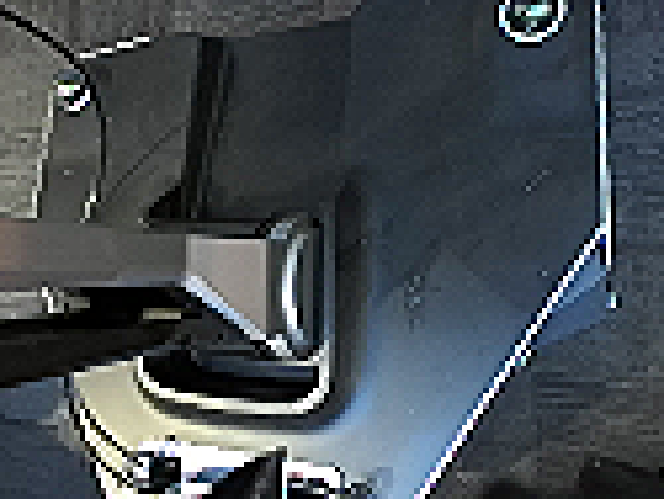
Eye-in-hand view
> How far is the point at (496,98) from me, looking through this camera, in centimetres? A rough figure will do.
around 41 centimetres
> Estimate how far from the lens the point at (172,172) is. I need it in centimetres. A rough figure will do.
around 53 centimetres
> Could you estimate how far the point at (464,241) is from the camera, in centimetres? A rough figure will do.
around 40 centimetres
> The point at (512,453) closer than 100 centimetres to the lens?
yes
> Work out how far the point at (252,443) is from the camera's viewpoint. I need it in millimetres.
around 441 millimetres
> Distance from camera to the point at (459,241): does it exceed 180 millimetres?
yes
